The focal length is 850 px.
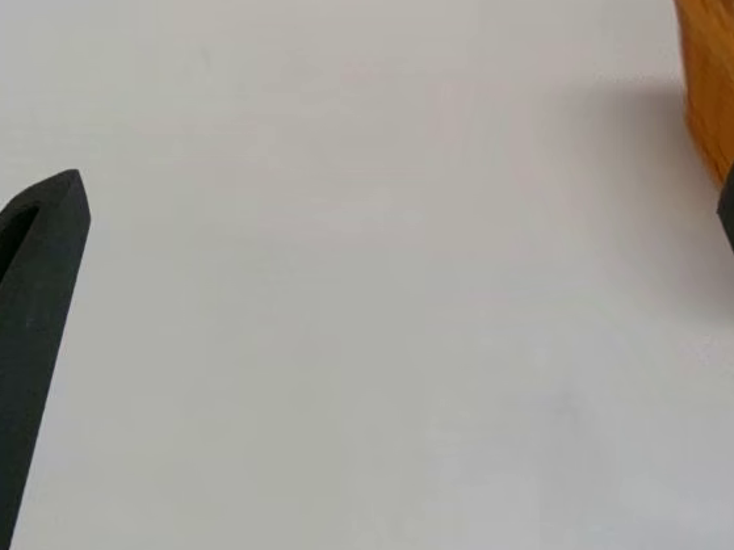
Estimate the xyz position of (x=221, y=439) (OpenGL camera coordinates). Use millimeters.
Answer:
(-56, -62, -327)

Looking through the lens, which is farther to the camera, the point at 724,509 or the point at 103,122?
the point at 103,122

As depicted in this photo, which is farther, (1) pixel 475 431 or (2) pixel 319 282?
(2) pixel 319 282

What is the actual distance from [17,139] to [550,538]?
326mm

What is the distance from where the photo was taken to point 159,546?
29.4cm

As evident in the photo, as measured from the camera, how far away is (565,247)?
42.3cm

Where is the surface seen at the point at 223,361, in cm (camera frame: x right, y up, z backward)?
(-6.0, -3.6, -35.3)

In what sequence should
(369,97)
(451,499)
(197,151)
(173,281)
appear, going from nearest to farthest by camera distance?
1. (451,499)
2. (173,281)
3. (197,151)
4. (369,97)

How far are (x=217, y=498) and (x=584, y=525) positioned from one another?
5.28 inches

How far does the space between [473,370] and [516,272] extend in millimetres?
67

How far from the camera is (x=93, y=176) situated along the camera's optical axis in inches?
16.72

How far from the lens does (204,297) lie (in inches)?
14.83

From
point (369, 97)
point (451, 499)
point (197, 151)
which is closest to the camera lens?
point (451, 499)

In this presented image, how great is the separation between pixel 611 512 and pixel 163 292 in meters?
0.21

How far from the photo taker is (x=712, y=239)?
439 millimetres

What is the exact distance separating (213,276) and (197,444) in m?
0.09

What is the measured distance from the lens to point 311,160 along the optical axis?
0.45 meters

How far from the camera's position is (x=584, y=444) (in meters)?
0.34

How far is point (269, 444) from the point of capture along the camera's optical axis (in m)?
0.33

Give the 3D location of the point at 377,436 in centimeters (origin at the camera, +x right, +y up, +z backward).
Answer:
(0.4, -6.3, -33.5)

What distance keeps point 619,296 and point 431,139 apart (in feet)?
0.46

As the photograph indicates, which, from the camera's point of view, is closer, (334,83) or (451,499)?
(451,499)

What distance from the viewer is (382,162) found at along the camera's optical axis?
45.7 cm
